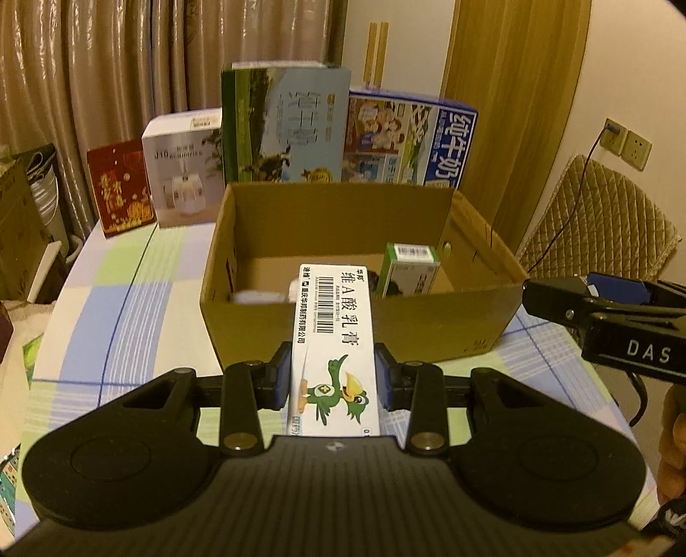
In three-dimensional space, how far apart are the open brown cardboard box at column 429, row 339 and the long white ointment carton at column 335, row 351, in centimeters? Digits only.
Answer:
21
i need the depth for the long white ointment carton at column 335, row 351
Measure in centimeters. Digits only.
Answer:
14
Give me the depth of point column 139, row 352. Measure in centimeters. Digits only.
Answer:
33
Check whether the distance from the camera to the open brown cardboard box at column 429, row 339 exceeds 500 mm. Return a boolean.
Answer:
false
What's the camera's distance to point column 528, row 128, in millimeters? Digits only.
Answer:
710
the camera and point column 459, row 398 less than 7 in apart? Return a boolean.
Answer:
true
